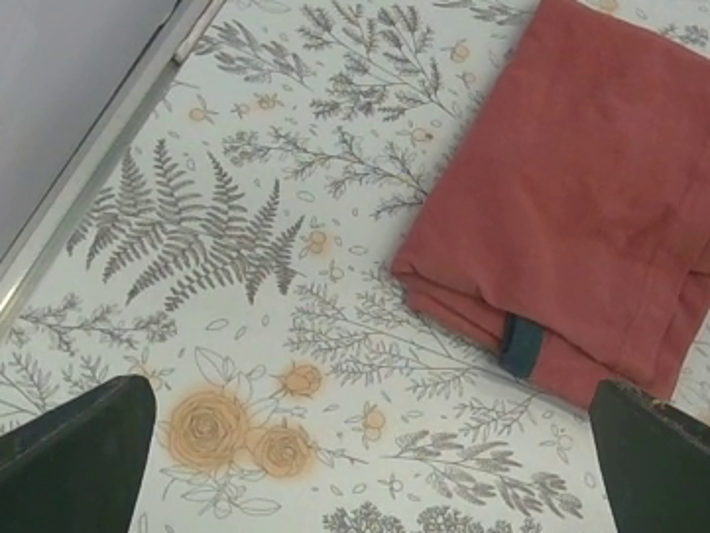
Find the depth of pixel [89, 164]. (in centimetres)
45.8 centimetres
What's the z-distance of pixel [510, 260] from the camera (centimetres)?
41.9 centimetres
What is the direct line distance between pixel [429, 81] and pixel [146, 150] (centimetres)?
18.0 centimetres
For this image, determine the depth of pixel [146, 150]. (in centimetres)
45.9 centimetres
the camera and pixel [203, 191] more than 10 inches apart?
Yep
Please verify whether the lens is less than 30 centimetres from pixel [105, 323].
Nope
